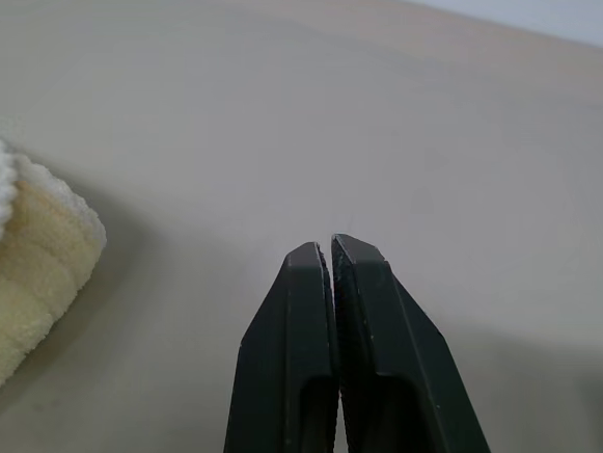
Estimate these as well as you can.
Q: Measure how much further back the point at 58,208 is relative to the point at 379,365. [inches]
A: Roughly 3.1 inches
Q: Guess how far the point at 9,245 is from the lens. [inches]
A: Roughly 4.9 inches
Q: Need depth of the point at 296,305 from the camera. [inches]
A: Roughly 2.7 inches
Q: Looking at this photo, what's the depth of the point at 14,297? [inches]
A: Roughly 4.8 inches
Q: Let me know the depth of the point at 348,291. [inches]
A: Roughly 3.0 inches
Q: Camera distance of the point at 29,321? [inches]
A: Roughly 4.9 inches
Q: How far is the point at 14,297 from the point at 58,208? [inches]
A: Roughly 1.3 inches
